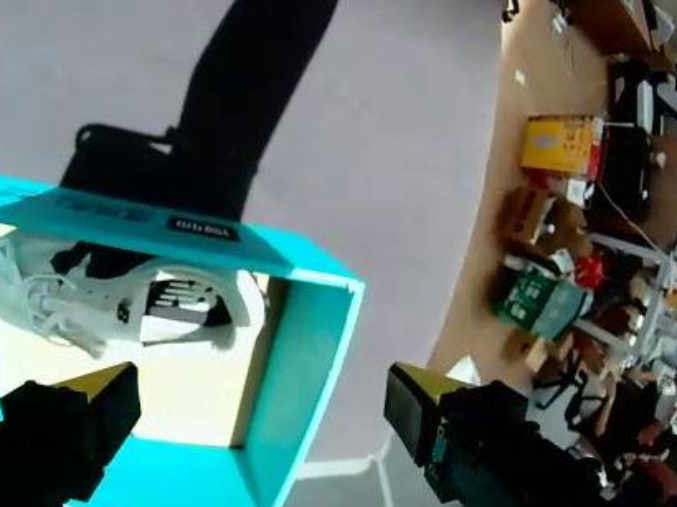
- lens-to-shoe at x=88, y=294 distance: 7.9 inches.
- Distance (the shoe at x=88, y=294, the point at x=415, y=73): 15.7 inches.
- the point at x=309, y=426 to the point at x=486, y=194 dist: 55.4 inches.
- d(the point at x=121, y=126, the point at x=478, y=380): 78.3 inches.
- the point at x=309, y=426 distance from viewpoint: 10.3 inches.
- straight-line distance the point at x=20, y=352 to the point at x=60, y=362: 2.2 inches.
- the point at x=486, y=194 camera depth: 56.3 inches.
